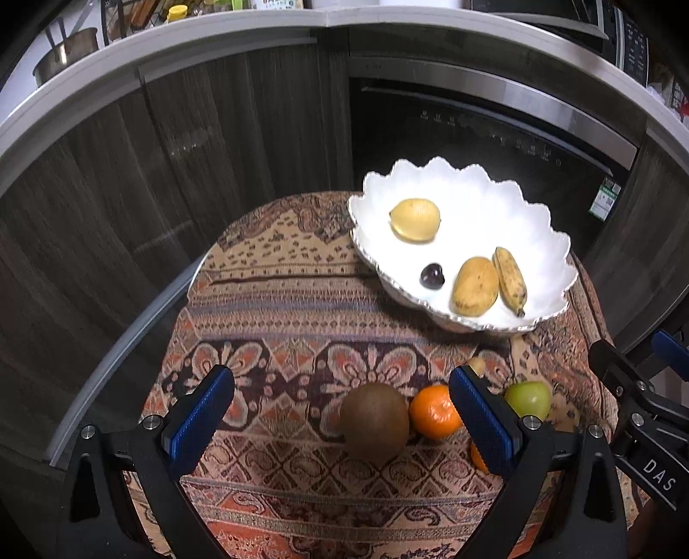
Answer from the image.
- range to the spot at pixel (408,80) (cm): 37.3
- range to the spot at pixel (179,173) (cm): 31.1
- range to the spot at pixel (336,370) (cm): 24.1
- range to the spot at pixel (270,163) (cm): 45.4
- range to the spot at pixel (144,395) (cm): 39.2
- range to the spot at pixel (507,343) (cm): 24.1
